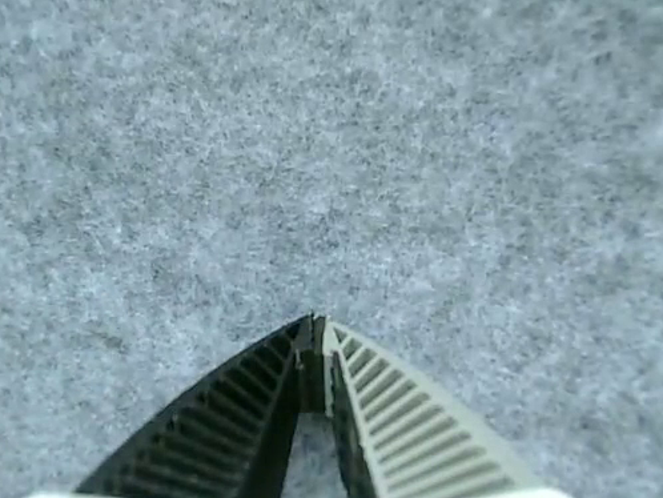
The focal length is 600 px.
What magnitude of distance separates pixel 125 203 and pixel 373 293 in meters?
0.060

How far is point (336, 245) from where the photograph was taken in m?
0.135

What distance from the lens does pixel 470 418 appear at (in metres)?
0.092

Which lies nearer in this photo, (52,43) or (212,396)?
(212,396)

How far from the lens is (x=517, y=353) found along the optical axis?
13.3 centimetres

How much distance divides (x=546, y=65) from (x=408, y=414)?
0.257 feet

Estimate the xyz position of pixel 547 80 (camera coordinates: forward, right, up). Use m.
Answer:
(0.126, 0.045, 0.035)

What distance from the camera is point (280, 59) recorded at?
131 millimetres

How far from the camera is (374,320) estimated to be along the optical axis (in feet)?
0.446

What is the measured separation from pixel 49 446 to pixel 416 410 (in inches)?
3.93

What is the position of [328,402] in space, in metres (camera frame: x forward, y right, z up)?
(0.120, -0.001, -0.030)

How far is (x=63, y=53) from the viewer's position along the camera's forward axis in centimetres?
13.7

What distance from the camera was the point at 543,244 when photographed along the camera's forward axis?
0.129 metres

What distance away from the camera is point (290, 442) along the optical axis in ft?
0.383

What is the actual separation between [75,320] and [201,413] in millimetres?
62

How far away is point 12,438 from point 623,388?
143mm

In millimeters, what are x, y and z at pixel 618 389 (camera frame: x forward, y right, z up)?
(131, 62, -30)

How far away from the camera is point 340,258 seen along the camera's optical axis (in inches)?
5.32

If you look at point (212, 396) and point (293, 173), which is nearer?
point (212, 396)

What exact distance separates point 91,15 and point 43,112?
0.081ft
